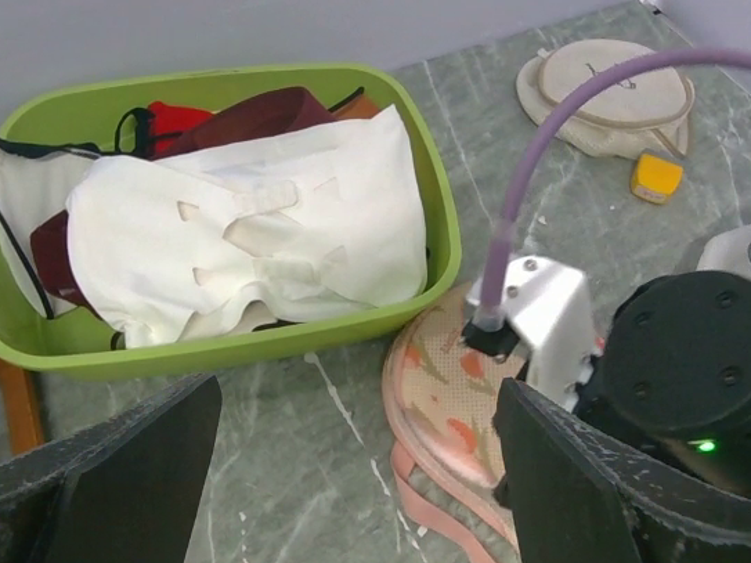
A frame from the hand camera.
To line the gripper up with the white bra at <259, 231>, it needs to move 0.088m to the left.
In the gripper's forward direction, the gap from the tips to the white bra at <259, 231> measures 0.252m.
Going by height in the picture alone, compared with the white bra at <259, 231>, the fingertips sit lower.
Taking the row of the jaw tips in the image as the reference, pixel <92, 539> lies below it.
